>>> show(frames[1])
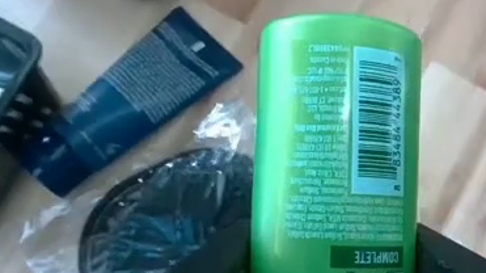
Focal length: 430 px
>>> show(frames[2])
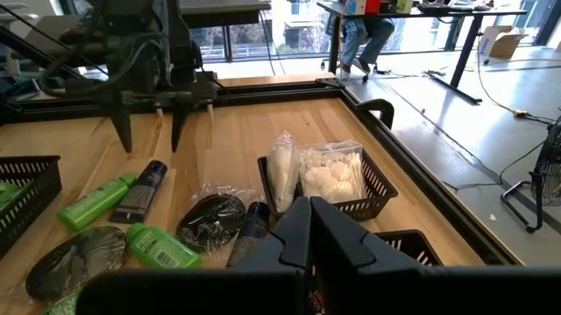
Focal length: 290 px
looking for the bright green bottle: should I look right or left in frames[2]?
left
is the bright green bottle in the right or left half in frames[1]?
right
